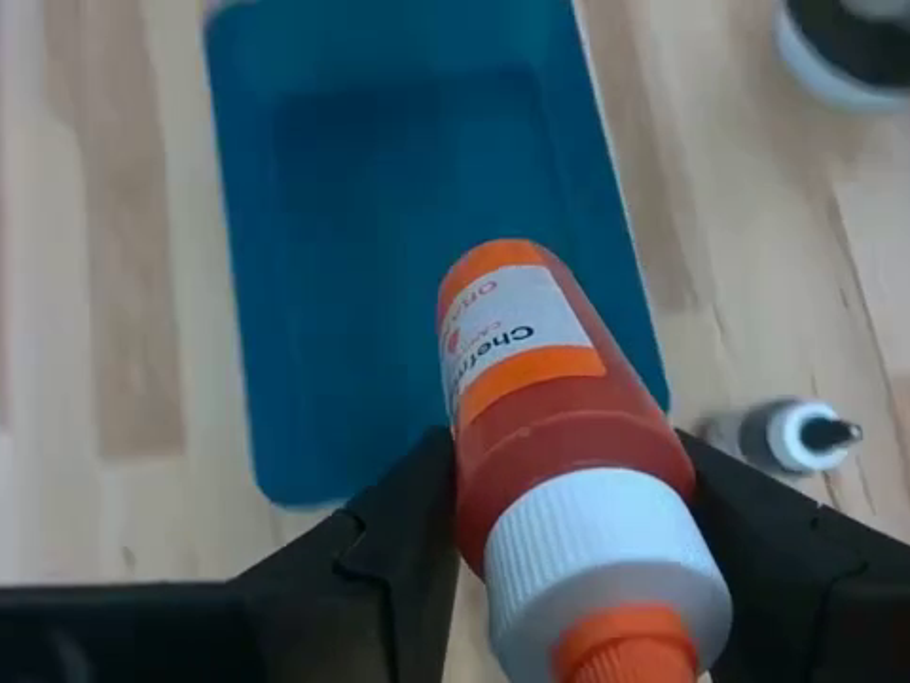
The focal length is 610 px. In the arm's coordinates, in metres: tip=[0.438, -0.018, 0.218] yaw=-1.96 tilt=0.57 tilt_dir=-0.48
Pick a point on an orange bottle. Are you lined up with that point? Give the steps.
Orange bottle: pixel (546, 427)
Where the gripper would land: (560, 449)
Gap right in the image ~ -0.006 m
Gap up in the image ~ 0.002 m
Image right, in the arm's axes = (cos(yaw), sin(yaw)) = (cos(-1.96), sin(-1.96)) = (-0.379, -0.925)
Image up, in the arm's axes = (-sin(yaw), cos(yaw)) = (0.925, -0.379)
Move = gap right * image right + gap up * image up = -0.006 * (-0.379, -0.925) + 0.002 * (0.925, -0.379) = (0.004, 0.005) m
Goal = tip + move = (0.438, -0.018) + (0.004, 0.005) = (0.442, -0.013) m
Length of the move = sqrt(0.004**2 + 0.005**2) = 0.006 m
Lined up (within 0.02 m)? 0.006 < 0.02, so yes
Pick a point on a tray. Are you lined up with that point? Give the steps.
Tray: pixel (404, 190)
Where the gripper would land: (560, 449)
Gap right in the image ~ -0.055 m
Gap up in the image ~ 0.157 m
Image right, in the arm's axes = (cos(yaw), sin(yaw)) = (cos(-1.96), sin(-1.96)) = (-0.379, -0.925)
Image up, in the arm's axes = (-sin(yaw), cos(yaw)) = (0.925, -0.379)
Move = gap right * image right + gap up * image up = -0.055 * (-0.379, -0.925) + 0.157 * (0.925, -0.379) = (0.166, -0.009) m
Goal = tip + move = (0.438, -0.018) + (0.166, -0.009) = (0.604, -0.027) m
Length of the move = sqrt(0.166**2 + (-0.009)**2) = 0.166 m
Lined up (within 0.02 m)? 0.166 >= 0.02, so no
